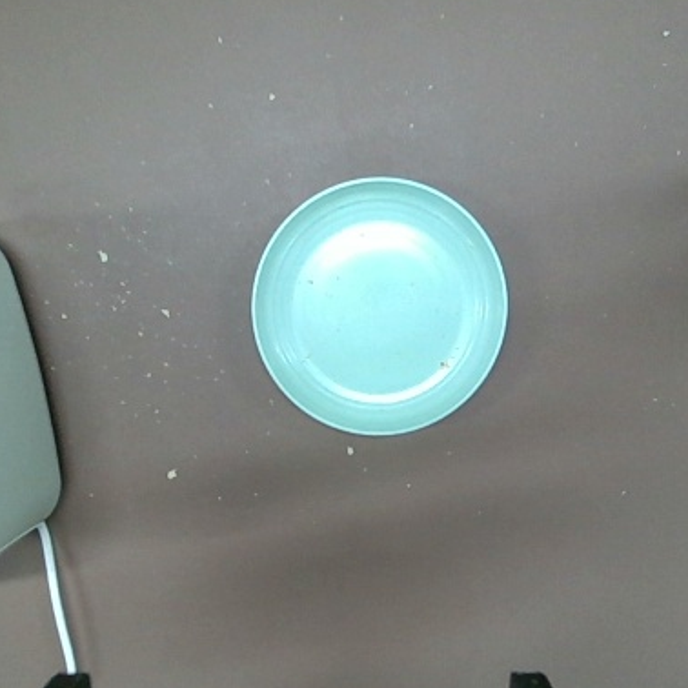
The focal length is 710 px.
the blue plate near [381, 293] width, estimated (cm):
19.8
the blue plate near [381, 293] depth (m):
0.562
